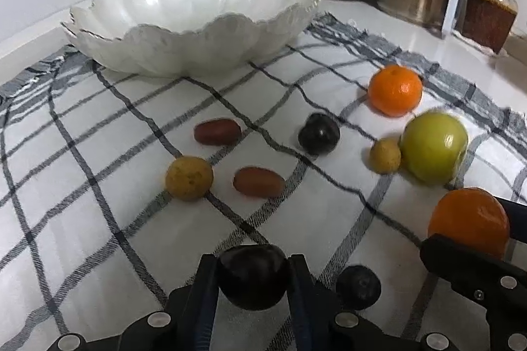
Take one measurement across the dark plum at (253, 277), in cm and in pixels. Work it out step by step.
Actual size ≈ 2.7 cm
Edge pixels: (251, 244), (256, 311)
Size in the image = √((256 - 251)² + (311 - 244)²) = 67 px
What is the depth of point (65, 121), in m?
0.232
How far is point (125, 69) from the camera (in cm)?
24.4
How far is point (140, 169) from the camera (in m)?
0.192
